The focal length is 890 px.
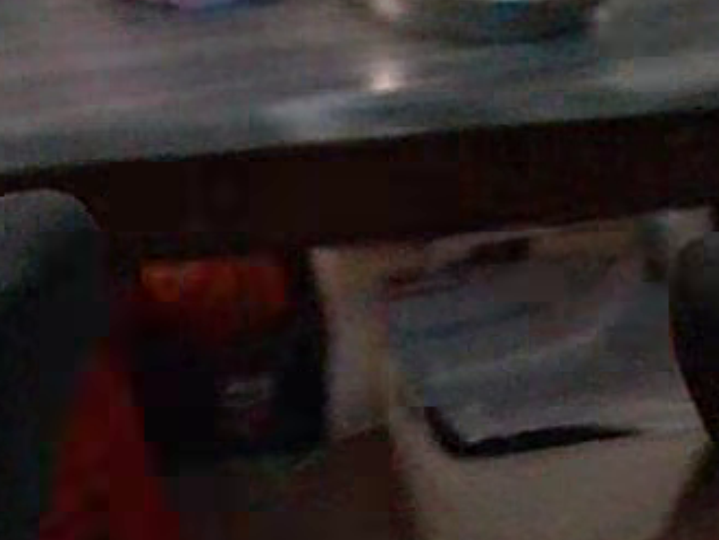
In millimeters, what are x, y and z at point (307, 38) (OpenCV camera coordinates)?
(-24, -107, 403)

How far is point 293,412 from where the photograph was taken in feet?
3.691

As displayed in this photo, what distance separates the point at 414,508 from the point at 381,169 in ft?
2.208

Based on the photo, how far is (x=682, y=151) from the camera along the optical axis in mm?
402

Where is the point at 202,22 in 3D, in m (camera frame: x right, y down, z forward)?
(-0.075, -0.118, 0.416)

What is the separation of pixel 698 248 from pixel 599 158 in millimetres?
301

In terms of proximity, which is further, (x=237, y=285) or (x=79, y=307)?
(x=237, y=285)

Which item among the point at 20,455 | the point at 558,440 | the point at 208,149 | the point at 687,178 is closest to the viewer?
the point at 20,455

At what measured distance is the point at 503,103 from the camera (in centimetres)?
36.6

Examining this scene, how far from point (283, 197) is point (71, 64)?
112 mm

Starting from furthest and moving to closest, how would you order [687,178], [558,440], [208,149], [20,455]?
1. [558,440]
2. [687,178]
3. [208,149]
4. [20,455]

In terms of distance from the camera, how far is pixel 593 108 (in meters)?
0.375

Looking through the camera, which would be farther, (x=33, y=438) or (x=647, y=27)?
(x=647, y=27)

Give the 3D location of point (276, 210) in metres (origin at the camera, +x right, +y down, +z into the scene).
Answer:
(-0.035, -0.025, 0.372)

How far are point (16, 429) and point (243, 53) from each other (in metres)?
0.333

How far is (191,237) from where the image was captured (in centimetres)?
37.1

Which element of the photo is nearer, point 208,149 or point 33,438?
point 33,438

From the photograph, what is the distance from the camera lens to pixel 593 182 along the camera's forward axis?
1.321ft

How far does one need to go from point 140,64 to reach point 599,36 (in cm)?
21.2

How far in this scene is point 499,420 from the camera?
863mm

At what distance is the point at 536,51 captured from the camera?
39.7cm

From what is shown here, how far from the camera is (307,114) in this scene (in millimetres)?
351

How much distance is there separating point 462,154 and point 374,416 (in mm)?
769
